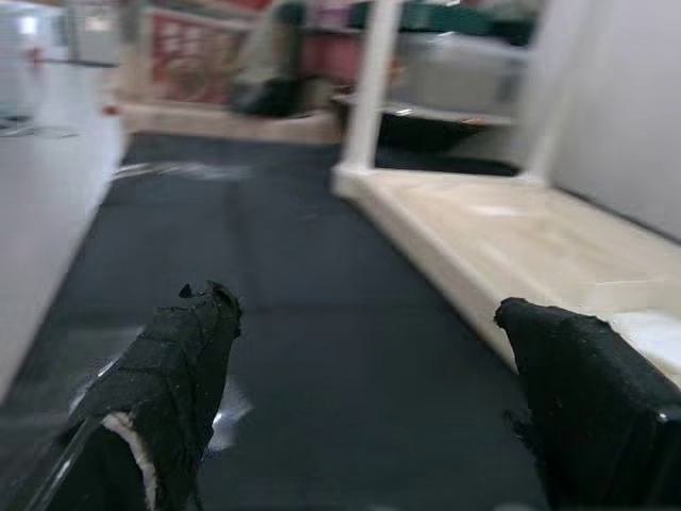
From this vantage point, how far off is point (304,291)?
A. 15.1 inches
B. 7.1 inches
A
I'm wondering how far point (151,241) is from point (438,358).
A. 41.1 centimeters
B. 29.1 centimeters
B
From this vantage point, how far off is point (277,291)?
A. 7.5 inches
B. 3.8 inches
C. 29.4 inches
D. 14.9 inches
D
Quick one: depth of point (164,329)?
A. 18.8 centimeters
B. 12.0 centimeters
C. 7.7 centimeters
C
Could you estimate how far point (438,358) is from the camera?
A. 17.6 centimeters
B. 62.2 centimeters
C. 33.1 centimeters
C
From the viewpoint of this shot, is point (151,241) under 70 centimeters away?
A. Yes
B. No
A
